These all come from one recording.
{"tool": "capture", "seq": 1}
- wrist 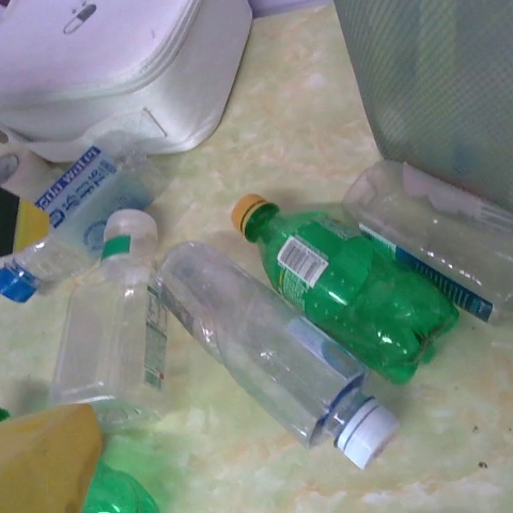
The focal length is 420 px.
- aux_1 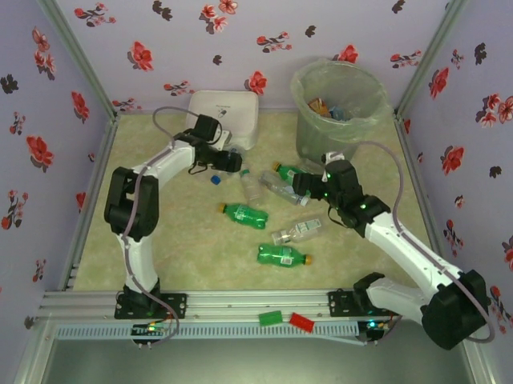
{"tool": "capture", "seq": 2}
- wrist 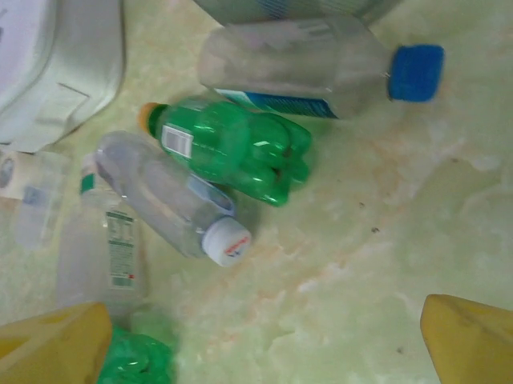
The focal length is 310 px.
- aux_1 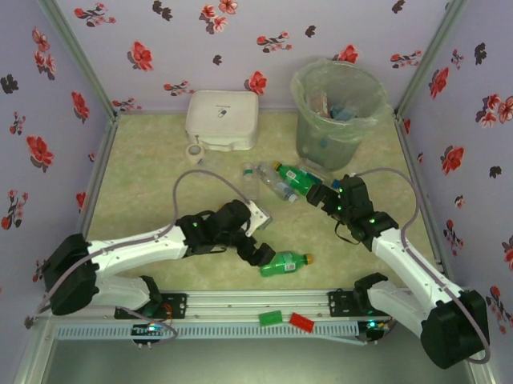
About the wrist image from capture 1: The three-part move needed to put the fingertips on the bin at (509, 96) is 0.088 m right, 0.061 m up and 0.119 m forward.
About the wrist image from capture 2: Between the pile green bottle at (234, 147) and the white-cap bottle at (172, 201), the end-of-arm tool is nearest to the pile green bottle.
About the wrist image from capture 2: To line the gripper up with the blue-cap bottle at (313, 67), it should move 0.030 m right and 0.062 m up.
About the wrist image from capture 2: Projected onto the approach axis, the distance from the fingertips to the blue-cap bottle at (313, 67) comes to 0.129 m.
